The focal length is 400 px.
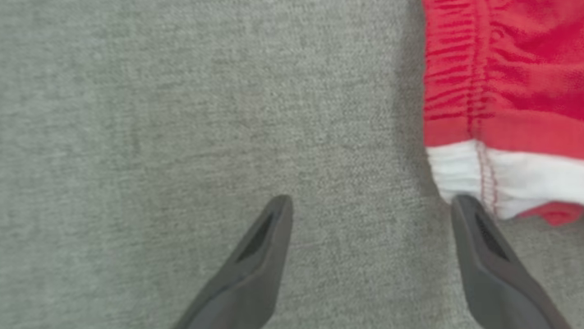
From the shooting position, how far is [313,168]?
0.106 metres

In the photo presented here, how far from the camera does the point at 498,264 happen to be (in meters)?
0.074

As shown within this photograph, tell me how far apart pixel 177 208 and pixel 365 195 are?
4.7cm

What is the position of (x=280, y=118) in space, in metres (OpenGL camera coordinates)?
(-0.003, 0.012, -0.107)

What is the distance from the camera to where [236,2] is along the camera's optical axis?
111mm

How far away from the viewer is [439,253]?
10.4 cm

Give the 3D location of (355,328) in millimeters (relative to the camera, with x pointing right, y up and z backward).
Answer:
(16, -43, -103)

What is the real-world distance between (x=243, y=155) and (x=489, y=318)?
69 mm

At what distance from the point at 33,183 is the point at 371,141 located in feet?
0.273

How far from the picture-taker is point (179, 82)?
0.109 m

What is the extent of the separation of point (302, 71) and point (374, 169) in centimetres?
3.2

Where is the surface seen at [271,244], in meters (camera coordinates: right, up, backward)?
(-0.004, -0.017, -0.086)

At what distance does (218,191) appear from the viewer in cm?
10.6

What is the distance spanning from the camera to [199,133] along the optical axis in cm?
10.7

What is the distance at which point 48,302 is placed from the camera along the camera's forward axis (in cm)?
10.5

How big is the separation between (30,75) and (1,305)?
0.183ft

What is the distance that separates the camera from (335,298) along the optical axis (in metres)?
0.103

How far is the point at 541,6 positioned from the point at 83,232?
129 mm
